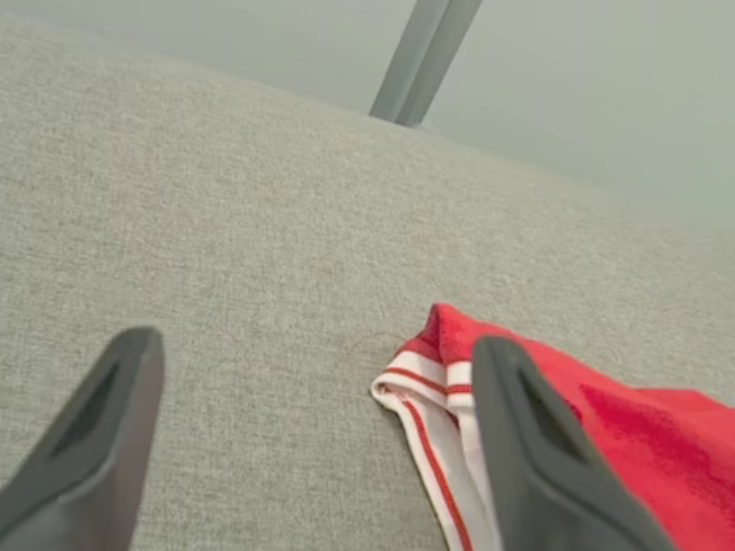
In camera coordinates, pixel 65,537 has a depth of 68 mm.
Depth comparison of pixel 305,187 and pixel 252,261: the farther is pixel 305,187.
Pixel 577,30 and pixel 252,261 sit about 622 mm from each other.
